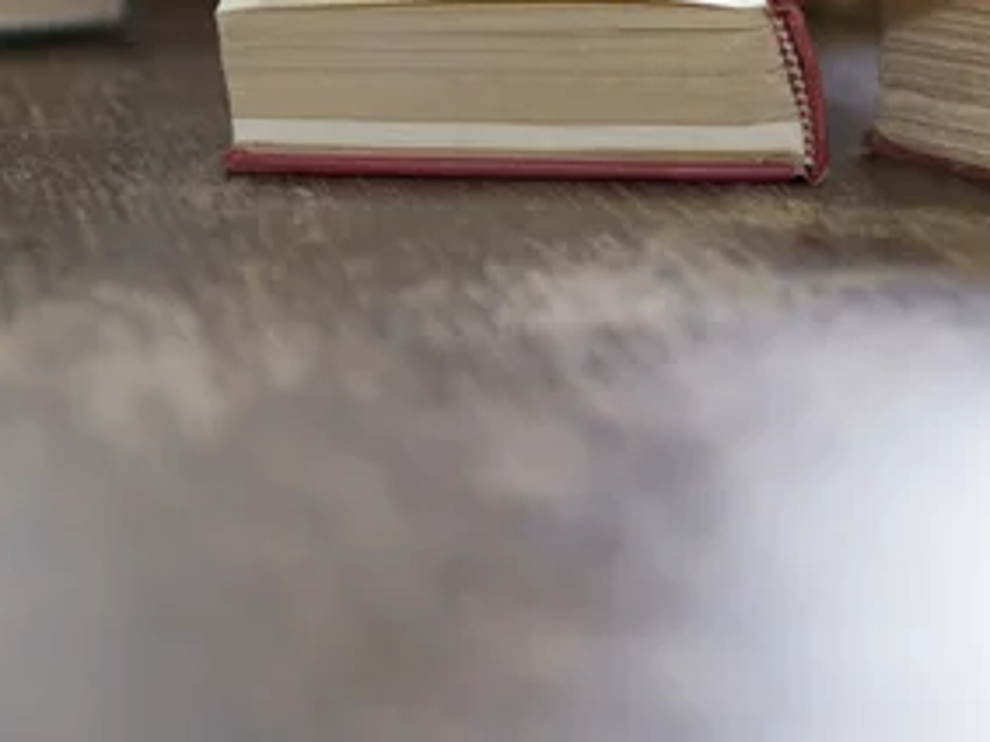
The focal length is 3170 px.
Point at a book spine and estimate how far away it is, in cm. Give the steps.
Location: (802, 85)
Edge pixels: (785, 5), (820, 176)
Apparent size = √((820 − 785)² + (176 − 5)²) = 175 px
Physical size ≈ 3.4 cm
Distance from the camera = focal length × physical size ÷ apparent size = 3170 × 3.4 ÷ 175 = 61.6 cm
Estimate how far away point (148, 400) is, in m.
0.523
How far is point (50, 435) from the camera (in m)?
0.510
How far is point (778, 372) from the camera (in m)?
0.536
